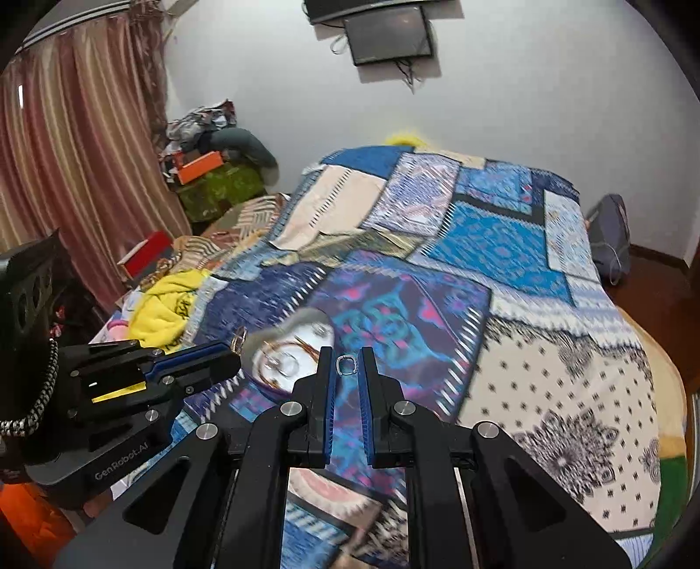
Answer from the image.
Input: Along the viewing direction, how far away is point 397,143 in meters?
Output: It's 1.26 m away.
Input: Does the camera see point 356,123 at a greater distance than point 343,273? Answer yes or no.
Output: yes
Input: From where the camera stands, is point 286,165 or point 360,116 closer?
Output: That's point 360,116.
